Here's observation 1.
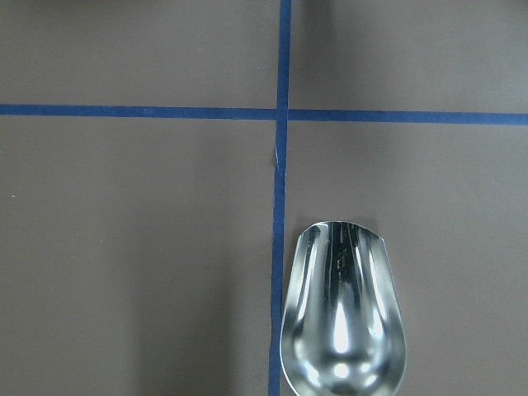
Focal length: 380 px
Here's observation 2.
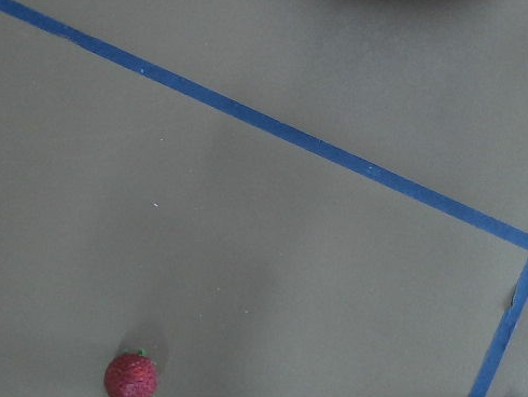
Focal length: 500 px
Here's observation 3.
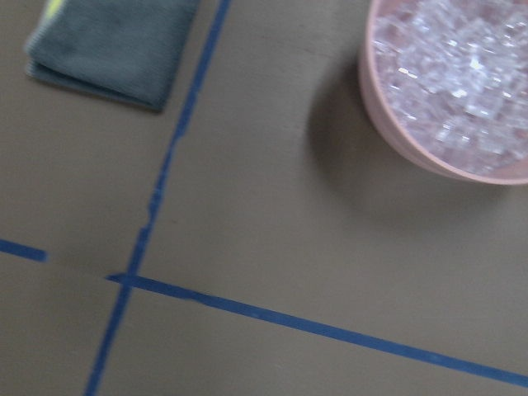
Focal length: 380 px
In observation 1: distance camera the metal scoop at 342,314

The metal scoop at 342,314 is at a depth of 31 cm.

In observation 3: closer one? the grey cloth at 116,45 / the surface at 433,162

In the depth comparison of the grey cloth at 116,45 and the surface at 433,162, the closer one is the surface at 433,162.

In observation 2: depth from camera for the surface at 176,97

The surface at 176,97 sits 33 cm from the camera.

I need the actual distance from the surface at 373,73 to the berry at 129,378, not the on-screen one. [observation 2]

The 3D distance between the surface at 373,73 and the berry at 129,378 comes to 24 cm.

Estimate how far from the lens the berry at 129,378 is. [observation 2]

The berry at 129,378 appears at a camera distance of 30 cm.

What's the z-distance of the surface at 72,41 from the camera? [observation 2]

The distance between the lens and the surface at 72,41 is 33 cm.

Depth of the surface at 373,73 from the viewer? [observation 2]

Relative to the camera, the surface at 373,73 sits at a depth of 33 cm.

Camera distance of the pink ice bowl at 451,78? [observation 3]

The distance from the camera to the pink ice bowl at 451,78 is 33 cm.

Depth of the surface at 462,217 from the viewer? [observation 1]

The estimated depth of the surface at 462,217 from the camera is 33 cm.

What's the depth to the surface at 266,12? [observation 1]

Along the camera's viewing axis, the surface at 266,12 is 34 cm out.

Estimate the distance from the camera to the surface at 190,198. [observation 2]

Relative to the camera, the surface at 190,198 sits at a depth of 33 cm.

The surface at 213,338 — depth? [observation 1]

The z-distance from the camera to the surface at 213,338 is 34 cm.

